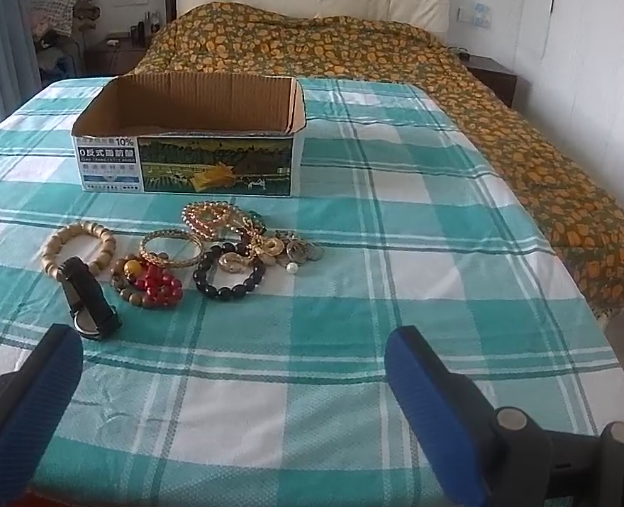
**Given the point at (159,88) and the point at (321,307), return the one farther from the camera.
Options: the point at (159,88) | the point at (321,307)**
the point at (159,88)

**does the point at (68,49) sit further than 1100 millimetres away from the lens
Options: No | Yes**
Yes

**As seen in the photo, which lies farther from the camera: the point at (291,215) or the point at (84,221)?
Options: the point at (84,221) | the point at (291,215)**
the point at (291,215)

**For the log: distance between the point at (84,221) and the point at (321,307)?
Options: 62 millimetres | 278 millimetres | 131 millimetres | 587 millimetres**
278 millimetres

